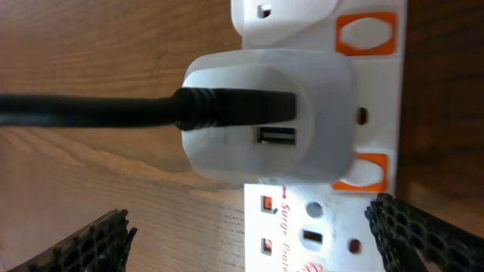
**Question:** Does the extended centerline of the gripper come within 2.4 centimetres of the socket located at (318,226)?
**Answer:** Nope.

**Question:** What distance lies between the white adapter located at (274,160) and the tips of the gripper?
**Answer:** Approx. 1.3 inches.

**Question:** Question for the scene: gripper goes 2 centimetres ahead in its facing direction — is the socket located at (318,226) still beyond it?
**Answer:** Nope.

